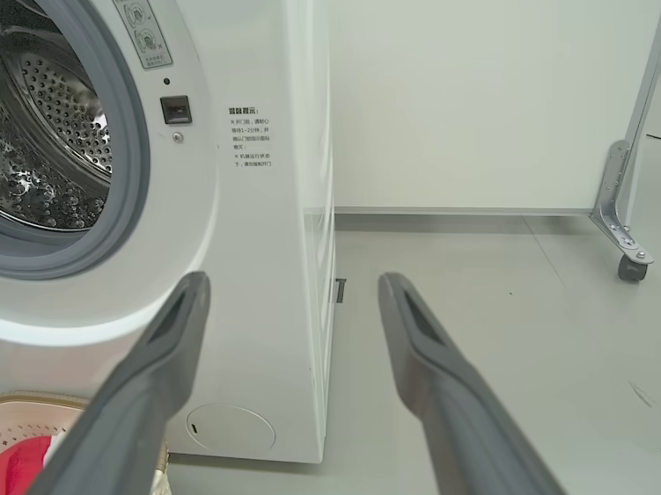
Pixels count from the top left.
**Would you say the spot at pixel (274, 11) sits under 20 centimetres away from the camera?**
No.

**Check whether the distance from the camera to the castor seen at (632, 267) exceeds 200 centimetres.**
No.

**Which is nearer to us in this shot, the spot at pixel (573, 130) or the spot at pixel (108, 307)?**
The spot at pixel (108, 307).

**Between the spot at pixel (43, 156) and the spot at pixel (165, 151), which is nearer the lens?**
The spot at pixel (165, 151).

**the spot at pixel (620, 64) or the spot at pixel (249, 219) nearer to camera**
The spot at pixel (249, 219).

